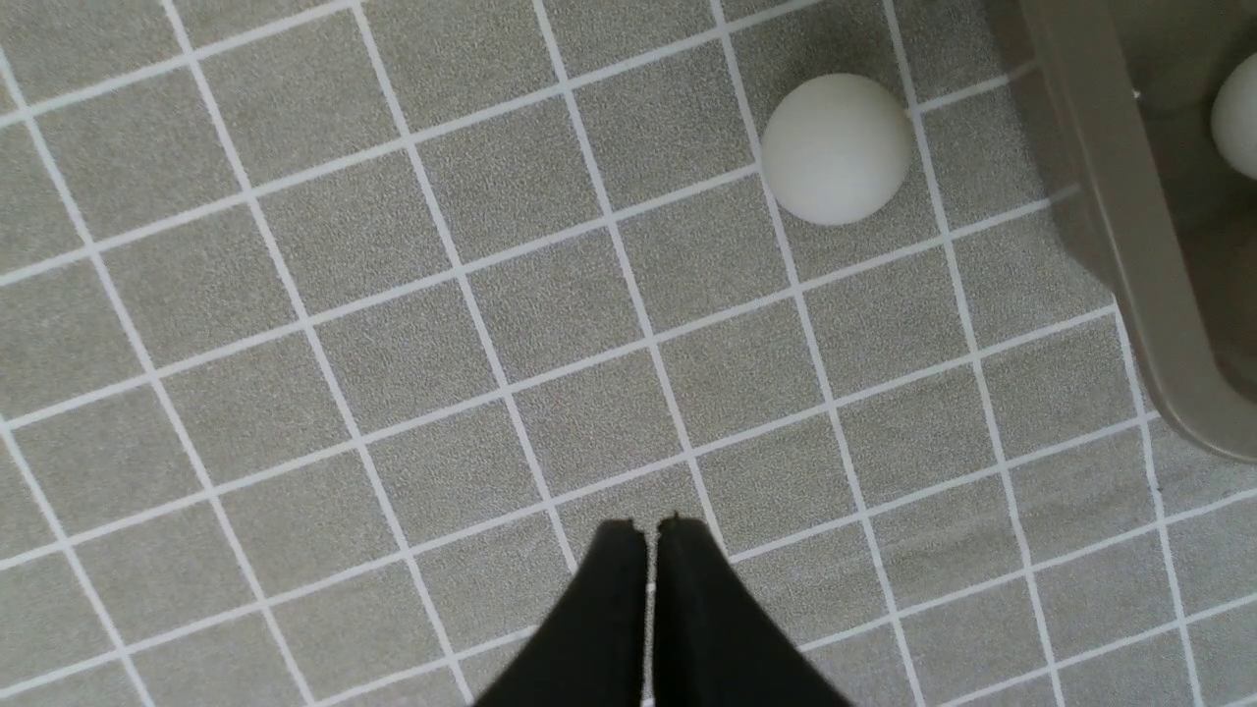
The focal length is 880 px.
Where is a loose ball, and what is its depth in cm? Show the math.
Position in the image: (837, 146)
Edge pixels: (781, 204), (891, 94)
Apparent span = sqrt((891 - 781)**2 + (204 - 94)**2) = 156 px
Actual span ~ 4.0 cm
Depth = focal length * actual span / apparent span = 880 * 4.0 / 156 = 22.6 cm
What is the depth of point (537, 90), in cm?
25.5
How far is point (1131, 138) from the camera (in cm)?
18.0
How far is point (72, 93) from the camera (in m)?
0.246
